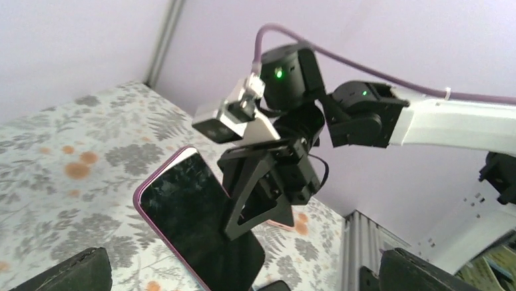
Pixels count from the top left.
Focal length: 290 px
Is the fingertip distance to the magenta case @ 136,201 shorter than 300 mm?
yes
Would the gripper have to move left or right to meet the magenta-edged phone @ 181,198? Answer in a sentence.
I'd say left.
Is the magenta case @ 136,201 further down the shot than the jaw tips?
No.
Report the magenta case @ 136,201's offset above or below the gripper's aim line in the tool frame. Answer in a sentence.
The up/down offset of the magenta case @ 136,201 from the tool axis, in the gripper's own frame, is 43 mm down.
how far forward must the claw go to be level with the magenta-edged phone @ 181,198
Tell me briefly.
121 mm ahead.
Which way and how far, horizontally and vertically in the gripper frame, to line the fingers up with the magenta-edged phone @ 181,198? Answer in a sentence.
Shift 50 mm to the left and 53 mm down.
